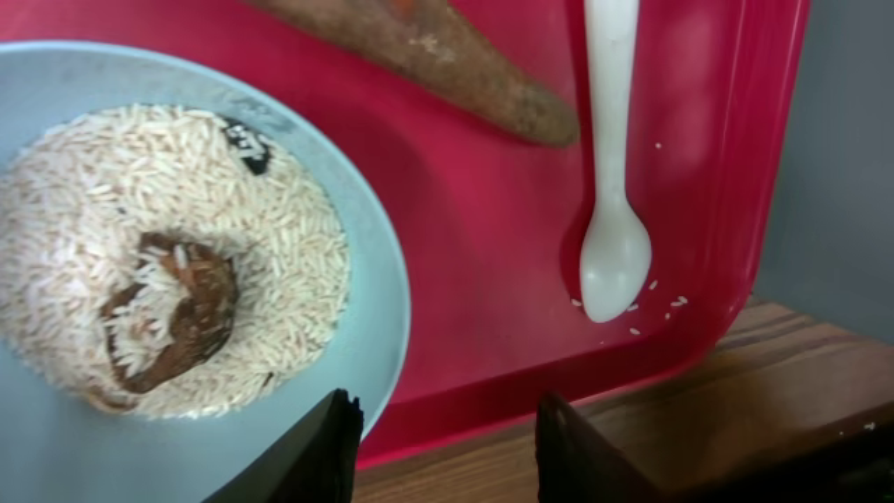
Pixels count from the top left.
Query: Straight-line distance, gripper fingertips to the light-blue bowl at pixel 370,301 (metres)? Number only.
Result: 0.05
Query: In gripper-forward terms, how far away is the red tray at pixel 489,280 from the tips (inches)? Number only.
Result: 3
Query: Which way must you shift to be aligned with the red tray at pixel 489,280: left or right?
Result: right
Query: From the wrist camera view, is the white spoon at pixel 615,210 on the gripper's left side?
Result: No.
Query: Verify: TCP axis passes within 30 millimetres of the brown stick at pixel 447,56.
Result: No.
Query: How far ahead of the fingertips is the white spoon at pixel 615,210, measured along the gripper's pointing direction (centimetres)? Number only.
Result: 9
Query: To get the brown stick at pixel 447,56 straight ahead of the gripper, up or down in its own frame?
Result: up
